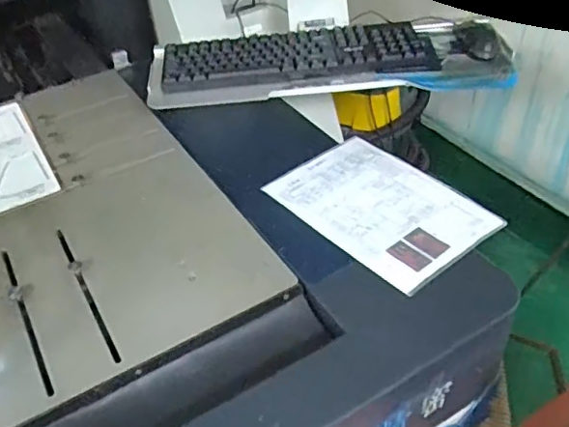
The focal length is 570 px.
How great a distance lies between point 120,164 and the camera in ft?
3.125

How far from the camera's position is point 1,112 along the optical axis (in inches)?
43.45

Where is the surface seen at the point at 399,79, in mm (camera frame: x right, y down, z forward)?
(181, -211, 905)

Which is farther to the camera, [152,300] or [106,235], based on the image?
[106,235]

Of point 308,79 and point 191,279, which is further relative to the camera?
point 308,79

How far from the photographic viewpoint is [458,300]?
2.301 ft

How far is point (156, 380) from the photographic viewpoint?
2.170 ft

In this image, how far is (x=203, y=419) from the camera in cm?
61.7

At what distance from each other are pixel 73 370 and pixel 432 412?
444 millimetres

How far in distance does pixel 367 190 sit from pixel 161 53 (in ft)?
1.417

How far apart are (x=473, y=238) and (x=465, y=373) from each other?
183 mm

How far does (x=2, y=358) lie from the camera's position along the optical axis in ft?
2.194

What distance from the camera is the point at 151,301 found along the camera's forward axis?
0.725 m

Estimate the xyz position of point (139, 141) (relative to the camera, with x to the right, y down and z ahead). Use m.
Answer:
(-0.253, -0.126, 1.001)

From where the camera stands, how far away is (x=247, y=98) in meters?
0.897

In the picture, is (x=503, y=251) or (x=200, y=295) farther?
(x=503, y=251)

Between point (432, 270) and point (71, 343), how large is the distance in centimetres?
45.8

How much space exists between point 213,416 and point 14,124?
0.726 m

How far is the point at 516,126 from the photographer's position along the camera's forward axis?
5.740ft

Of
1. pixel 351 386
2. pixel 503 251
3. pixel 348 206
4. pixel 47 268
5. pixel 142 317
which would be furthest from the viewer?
pixel 503 251

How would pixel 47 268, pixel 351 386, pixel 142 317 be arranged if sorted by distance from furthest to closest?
pixel 47 268
pixel 142 317
pixel 351 386

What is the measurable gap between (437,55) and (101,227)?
1.937ft

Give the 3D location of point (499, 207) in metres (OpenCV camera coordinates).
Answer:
(0.714, -0.021, 1.903)
